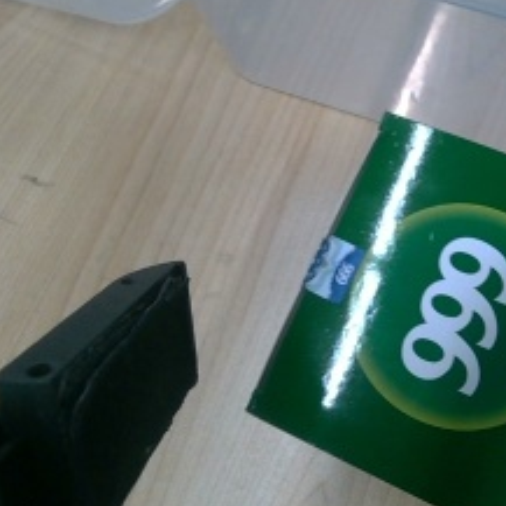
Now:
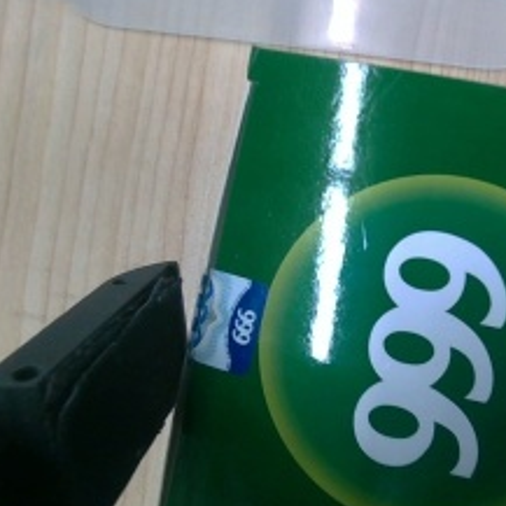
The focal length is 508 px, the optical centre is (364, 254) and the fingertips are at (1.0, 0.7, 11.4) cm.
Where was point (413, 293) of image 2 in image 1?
[455, 273]
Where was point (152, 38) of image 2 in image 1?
[283, 97]
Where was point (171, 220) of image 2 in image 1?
[264, 227]
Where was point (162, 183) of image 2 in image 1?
[263, 198]
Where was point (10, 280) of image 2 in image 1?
[130, 246]
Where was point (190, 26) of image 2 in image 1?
[313, 94]
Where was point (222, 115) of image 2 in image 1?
[322, 159]
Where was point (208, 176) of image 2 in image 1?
[301, 200]
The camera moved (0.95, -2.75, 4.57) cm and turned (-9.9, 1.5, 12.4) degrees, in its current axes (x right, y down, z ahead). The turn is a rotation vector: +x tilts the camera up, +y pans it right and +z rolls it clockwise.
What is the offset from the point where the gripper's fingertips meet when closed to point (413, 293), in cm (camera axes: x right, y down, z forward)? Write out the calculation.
Same point in image 1: (455, 273)
Lens distortion: small
Without the rotation = (455, 273) rotated by (9.9, -1.5, -12.4) degrees = (435, 167)
Disparity in y = 167 − 293 = -126 px
Pixels from centre = 167 − 254 = -87 px
Depth = (focal length × move down − pixels from centre × move ahead) ÷ disparity = (508 × (-2.75) − (-87) × 4.57) ÷ (-126) = (-1397 − (-397.59)) ÷ (-126) = -999.41 ÷ (-126) = 7.9 cm
Right of the camera = (x − centre x) × depth ÷ focal length = (413 − 364) × 7.9 ÷ 508 = 0.8 cm
Down from the camera = (y − centre y) × depth ÷ focal length = (293 − 254) × 7.9 ÷ 508 = 0.6 cm
From the fingertips = (right, down, depth) − fingertips = (0.8, 0.6, 7.9) − (1.0, 0.7, 11.4) = (-0.2, -0.1, -3.5) cm
Between the fingers? maybe
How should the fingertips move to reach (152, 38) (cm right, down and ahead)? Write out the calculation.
Same point in image 1: (283, 97)
Lens distortion: small
Without the rotation = (283, 97) rotated by (9.9, -1.5, -12.4) degrees = (219, 19)
Disparity in x = 219 − 152 = 67 px
Pixels from centre = 219 − 364 = -145 px
Depth = (focal length × move right − pixels from centre × move ahead) ÷ disparity = (508 × 0.95 − (-145) × 4.57) ÷ 67 = (482.6 − (-662.65)) ÷ 67 = 1145.25 ÷ 67 = 17.1 cm
Right of the camera = (x − centre x) × depth ÷ focal length = (152 − 364) × 17.1 ÷ 508 = -7.1 cm
Down from the camera = (y − centre y) × depth ÷ focal length = (38 − 254) × 17.1 ÷ 508 = -7.3 cm
From the fingertips = (right, down, depth) − fingertips = (-7.1, -7.3, 17.1) − (1.0, 0.7, 11.4) = (-8.1, -8.0, 5.7) cm
Between the fingers? no
